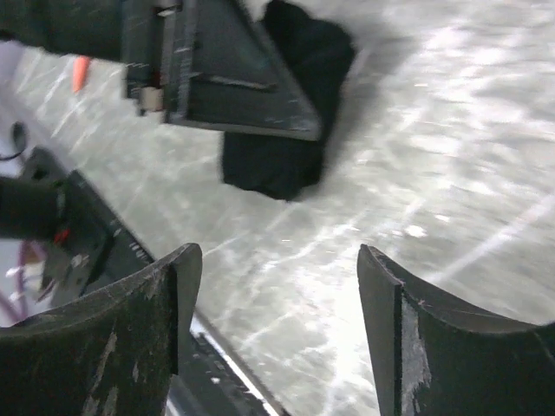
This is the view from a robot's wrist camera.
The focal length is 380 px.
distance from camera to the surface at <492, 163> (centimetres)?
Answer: 18.0
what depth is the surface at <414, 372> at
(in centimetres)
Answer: 8.0
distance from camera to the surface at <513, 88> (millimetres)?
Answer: 178
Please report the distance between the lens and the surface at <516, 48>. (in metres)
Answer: 0.180
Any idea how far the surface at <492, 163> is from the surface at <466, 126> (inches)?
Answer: 0.9
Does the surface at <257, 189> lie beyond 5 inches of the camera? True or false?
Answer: true
